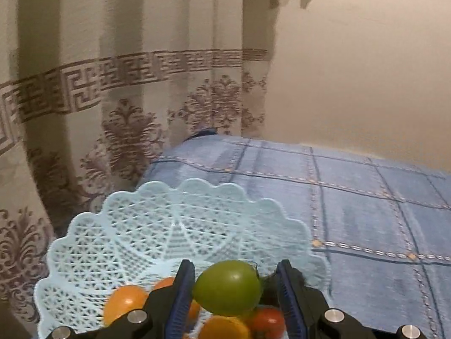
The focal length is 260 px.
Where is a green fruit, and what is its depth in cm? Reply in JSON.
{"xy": [228, 287], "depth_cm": 10.4}
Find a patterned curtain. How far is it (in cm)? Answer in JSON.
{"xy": [25, 115], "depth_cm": 20.6}
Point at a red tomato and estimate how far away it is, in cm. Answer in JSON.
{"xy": [268, 325], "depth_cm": 15.3}
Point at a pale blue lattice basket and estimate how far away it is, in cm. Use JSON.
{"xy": [152, 221], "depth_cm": 25.1}
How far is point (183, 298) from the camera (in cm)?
9.8
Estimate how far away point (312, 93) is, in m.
1.001
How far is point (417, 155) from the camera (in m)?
0.985
